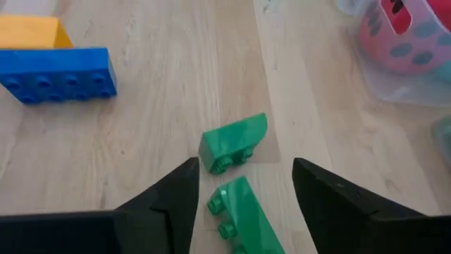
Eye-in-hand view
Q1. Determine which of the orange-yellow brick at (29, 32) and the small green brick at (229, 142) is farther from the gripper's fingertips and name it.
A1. orange-yellow brick

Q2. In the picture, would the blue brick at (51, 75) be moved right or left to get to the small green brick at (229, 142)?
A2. right

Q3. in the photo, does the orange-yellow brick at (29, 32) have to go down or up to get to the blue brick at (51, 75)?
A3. down

